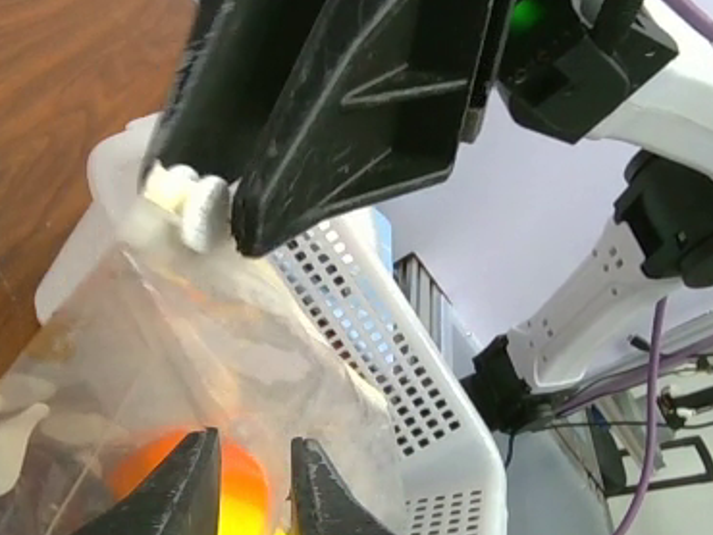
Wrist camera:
- What's the distance from my viewpoint to the spot at pixel <449, 185>, in cm? Answer in JSON.
- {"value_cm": 97.0}
- What's the distance from my viewpoint to the spot at pixel <486, 45>, in cm? Answer in JSON.
- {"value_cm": 20.0}
- What's the distance from my viewpoint to the spot at pixel <702, 220>, in cm? Answer in JSON.
- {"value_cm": 49.5}
